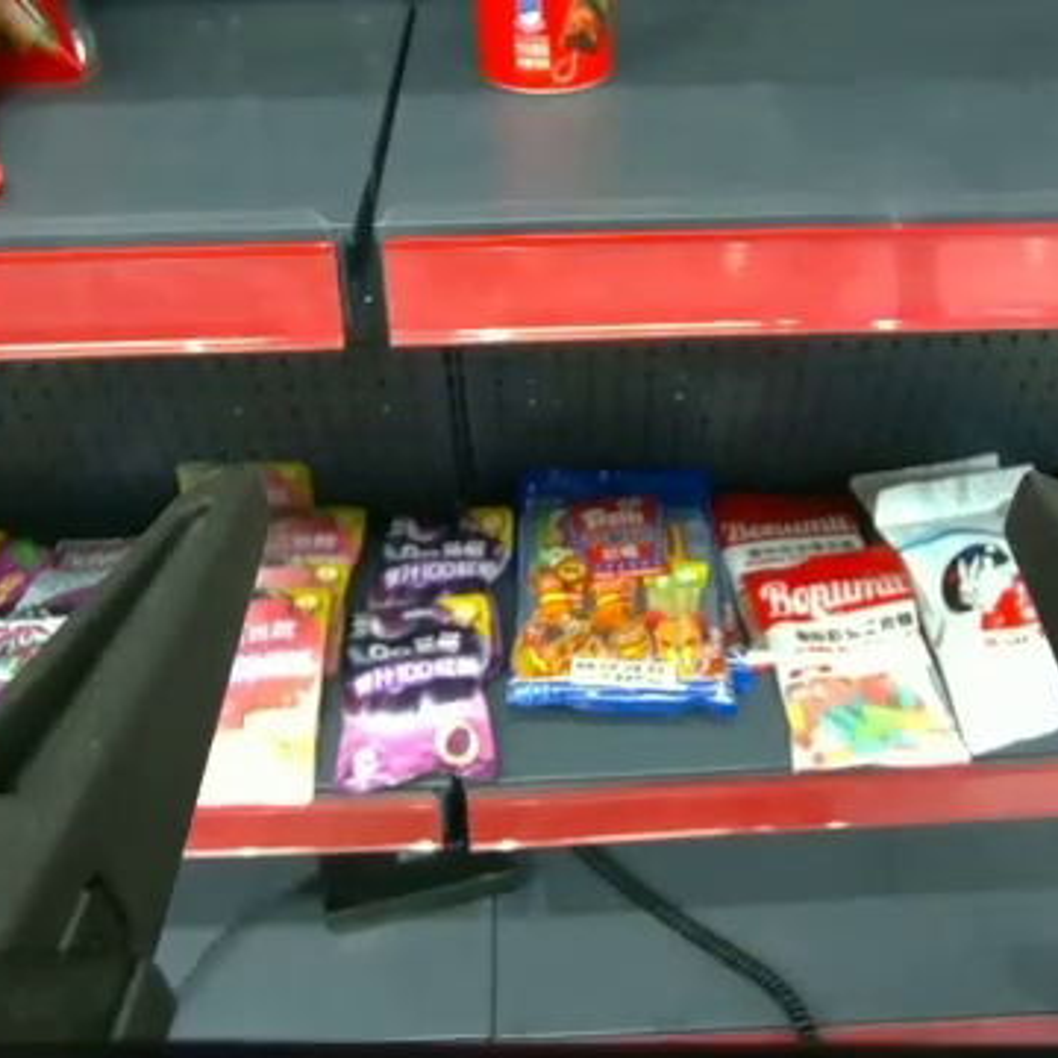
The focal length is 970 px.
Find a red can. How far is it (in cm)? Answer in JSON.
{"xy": [524, 45], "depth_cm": 44.8}
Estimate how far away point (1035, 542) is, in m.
0.124
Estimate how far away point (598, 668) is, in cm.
68.5
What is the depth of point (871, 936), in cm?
98.9
